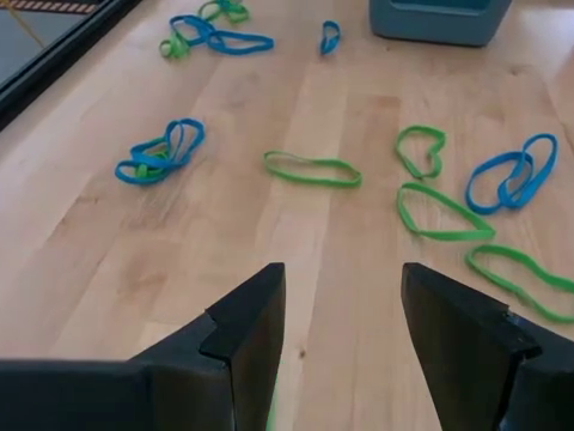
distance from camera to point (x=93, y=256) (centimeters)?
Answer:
That's 25.9 centimeters.
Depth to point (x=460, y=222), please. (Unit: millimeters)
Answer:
260 millimeters or so.
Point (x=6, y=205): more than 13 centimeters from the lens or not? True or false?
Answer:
True.
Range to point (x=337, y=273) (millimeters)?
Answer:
Approximately 240 millimeters.
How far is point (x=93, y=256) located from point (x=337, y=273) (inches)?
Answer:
Best guess: 6.3 inches.
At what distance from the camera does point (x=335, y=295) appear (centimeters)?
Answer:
23.0 centimeters, roughly.
